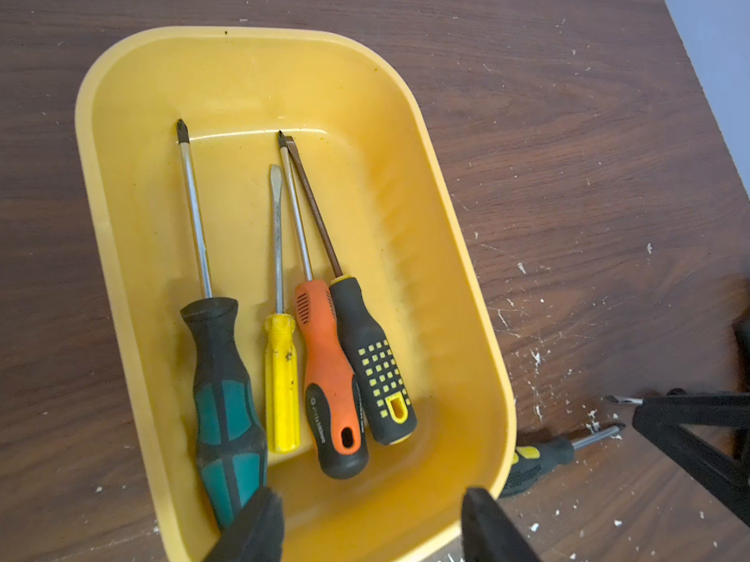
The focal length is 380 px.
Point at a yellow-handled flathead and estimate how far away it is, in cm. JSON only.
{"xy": [281, 356], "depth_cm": 20.7}
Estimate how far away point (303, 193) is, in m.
0.252
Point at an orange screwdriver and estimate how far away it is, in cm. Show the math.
Pixel: (334, 403)
Edges: (291, 165), (346, 478)
Span in the image = sqrt((346 - 291)^2 + (478 - 165)^2) = 318 px
Real span ≈ 17.8 cm
Depth = focal length * real span / span in the image = 380 * 17.8 / 318 = 21.3 cm
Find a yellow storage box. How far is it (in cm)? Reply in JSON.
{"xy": [247, 82], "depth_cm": 22.2}
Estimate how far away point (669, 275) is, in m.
0.385
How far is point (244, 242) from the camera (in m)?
0.231
